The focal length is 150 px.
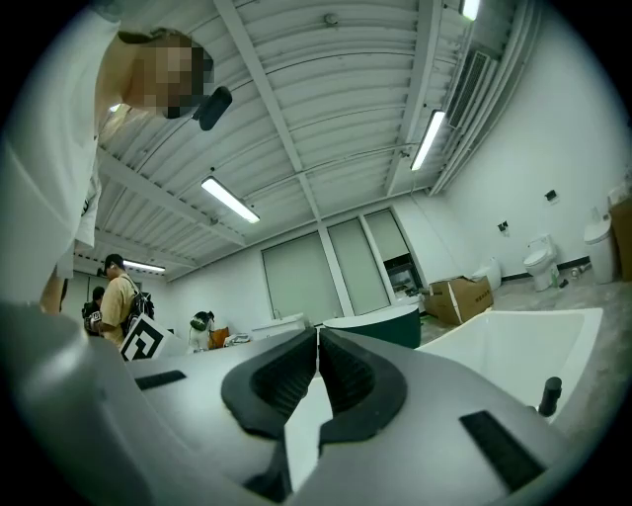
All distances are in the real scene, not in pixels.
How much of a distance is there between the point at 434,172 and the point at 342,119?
9.229ft

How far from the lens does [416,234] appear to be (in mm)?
2977

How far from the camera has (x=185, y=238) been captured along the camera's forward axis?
2648mm

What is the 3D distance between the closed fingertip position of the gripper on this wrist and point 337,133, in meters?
2.296

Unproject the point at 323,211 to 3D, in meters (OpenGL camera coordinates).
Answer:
(0.137, 0.921, -3.309)

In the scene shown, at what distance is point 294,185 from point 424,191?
3.266 metres

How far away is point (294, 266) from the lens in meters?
3.453

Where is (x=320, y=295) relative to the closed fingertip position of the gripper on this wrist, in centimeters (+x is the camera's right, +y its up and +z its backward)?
(7.4, -88.6, -309.5)

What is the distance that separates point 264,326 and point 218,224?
2.181 metres

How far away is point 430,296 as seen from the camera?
2118mm

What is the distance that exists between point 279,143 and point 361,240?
2526 millimetres

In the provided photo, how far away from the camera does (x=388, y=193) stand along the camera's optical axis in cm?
300.5

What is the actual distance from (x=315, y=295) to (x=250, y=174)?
2.642 meters

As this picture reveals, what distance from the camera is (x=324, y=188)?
2.705 meters

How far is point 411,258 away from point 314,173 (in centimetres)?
275.6

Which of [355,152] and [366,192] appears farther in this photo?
[366,192]

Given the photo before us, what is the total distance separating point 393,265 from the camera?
3174mm

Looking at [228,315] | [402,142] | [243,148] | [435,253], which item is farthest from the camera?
[228,315]

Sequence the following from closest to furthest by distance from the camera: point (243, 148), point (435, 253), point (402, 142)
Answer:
point (243, 148) → point (402, 142) → point (435, 253)

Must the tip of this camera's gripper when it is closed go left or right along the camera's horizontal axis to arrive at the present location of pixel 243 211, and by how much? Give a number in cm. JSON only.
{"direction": "left", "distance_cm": 115.5}

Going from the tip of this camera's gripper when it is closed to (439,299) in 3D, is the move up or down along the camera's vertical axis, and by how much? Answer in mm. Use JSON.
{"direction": "down", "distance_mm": 671}

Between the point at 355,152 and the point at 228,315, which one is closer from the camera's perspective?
the point at 355,152

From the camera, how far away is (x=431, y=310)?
7.349 feet

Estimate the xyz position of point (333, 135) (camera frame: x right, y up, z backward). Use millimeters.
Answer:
(214, 1571, -1698)

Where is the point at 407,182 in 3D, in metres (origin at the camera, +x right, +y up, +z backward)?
(2.117, 1.652, -3.002)

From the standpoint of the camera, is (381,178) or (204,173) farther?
(381,178)

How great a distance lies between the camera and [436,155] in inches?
89.14
